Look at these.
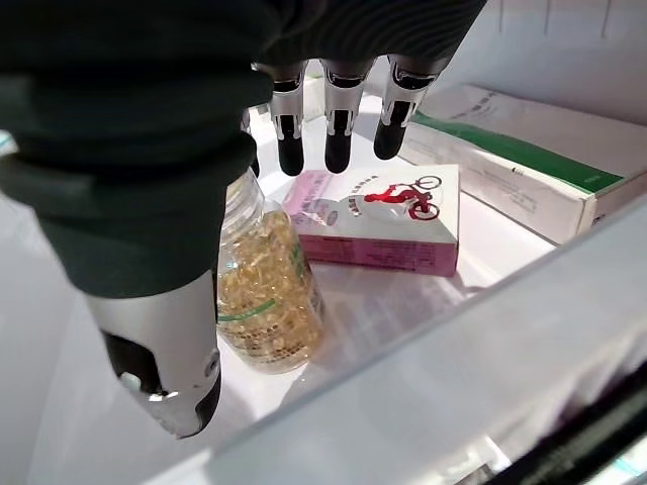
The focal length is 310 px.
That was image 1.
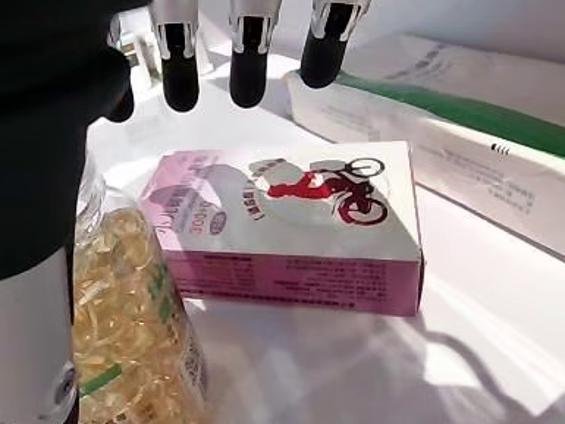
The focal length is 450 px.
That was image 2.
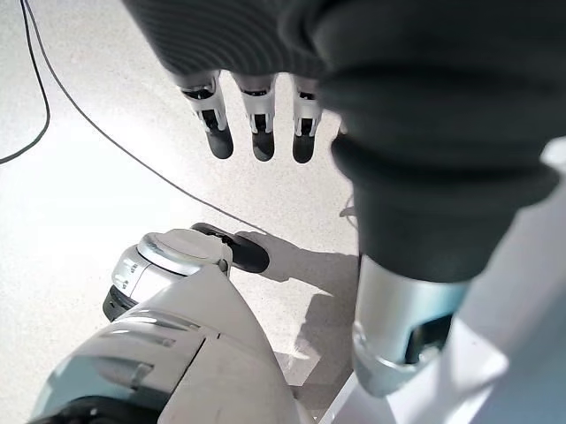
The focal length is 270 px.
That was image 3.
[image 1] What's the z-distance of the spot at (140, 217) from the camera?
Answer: 48 mm
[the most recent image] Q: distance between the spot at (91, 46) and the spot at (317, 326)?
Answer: 786 mm
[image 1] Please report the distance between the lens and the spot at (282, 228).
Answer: 134 mm
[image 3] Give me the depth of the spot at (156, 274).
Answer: 237 mm
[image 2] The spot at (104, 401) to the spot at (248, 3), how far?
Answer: 106 mm
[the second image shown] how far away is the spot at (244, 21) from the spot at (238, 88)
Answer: 21 mm
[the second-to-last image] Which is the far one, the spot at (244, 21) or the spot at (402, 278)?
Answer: the spot at (402, 278)
